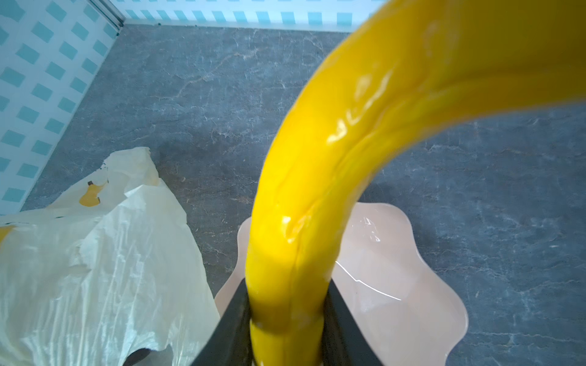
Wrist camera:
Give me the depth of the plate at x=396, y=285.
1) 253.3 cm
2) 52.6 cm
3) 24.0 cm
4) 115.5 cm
3
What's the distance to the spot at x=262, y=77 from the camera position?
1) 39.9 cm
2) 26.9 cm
1
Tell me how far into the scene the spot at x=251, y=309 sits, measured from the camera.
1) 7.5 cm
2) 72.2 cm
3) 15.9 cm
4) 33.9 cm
1
